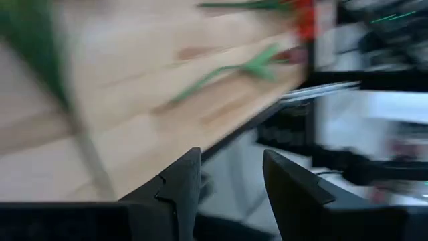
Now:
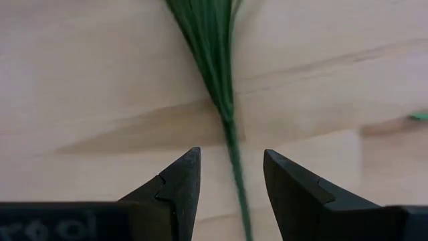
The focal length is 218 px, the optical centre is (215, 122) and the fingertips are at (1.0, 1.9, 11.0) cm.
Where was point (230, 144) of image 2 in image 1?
[79, 135]
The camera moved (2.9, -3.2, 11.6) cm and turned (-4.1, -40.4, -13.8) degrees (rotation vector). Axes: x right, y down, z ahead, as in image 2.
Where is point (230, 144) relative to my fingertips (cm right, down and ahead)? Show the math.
In image 1: (79, 135)
Lens distortion: small
With the camera's turn undone = (79, 135) rotated by (4.1, 40.4, 13.8) degrees = (249, 107)
Disparity in y = 107 - 144 = -37 px
Pixels from centre = 107 - 122 = -15 px
Depth = (focal length * move down - pixels from centre * move ahead) / disparity = (218 * (-3.2) - (-15) * 11.6) / (-37) = (-697.6 - (-174)) / (-37) = -523.6 / (-37) = 14.2 cm
Right of the camera = (x - centre x) * depth / focal length = (230 - 215) * 14.2 / 218 = 1.0 cm
Down from the camera = (y - centre y) * depth / focal length = (144 - 122) * 14.2 / 218 = 1.4 cm
From the fingertips = (right, down, depth) - fingertips = (1.0, 1.4, 14.2) - (1.0, 1.9, 11.0) = (0.0, -0.5, 3.2) cm
Would closing now pinch that exact spot? no
